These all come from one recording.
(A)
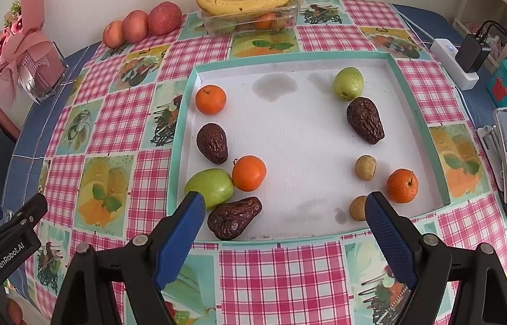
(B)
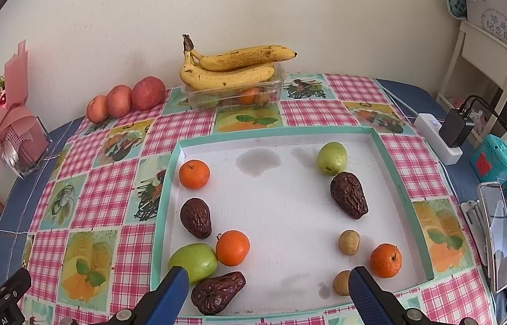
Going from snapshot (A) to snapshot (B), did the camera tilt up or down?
Up

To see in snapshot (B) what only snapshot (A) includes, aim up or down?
Down

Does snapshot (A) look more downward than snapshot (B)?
Yes

